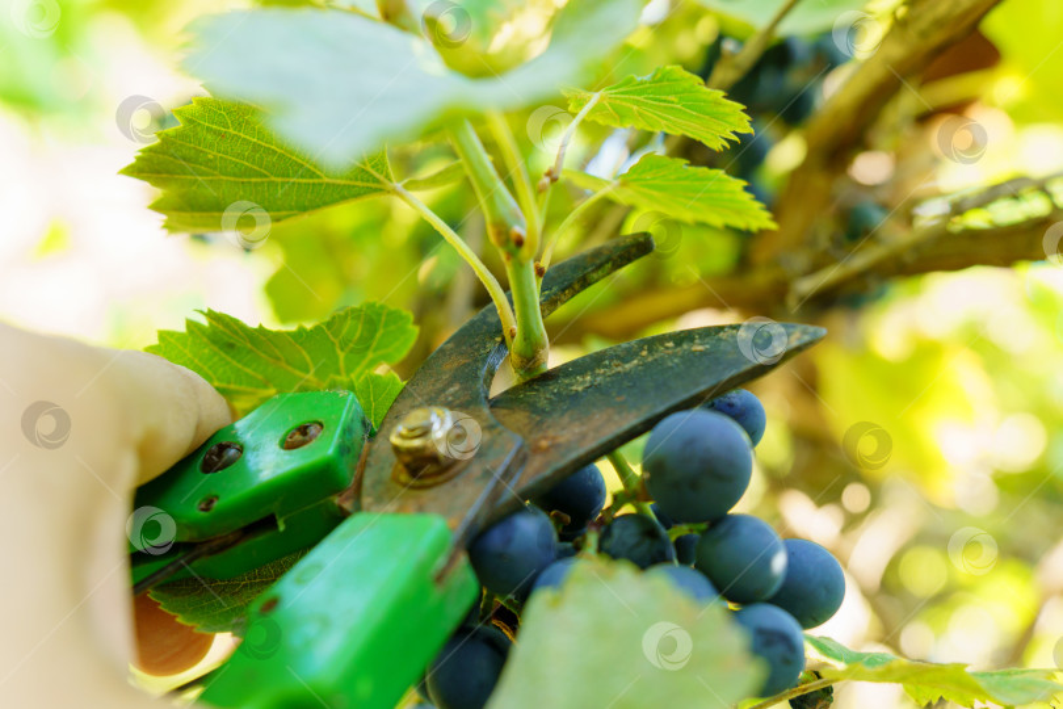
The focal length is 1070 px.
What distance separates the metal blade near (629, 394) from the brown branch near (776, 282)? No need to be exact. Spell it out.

nineteen centimetres

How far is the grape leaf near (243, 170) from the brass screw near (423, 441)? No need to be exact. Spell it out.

seven centimetres

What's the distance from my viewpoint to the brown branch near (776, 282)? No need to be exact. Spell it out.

thirty-two centimetres

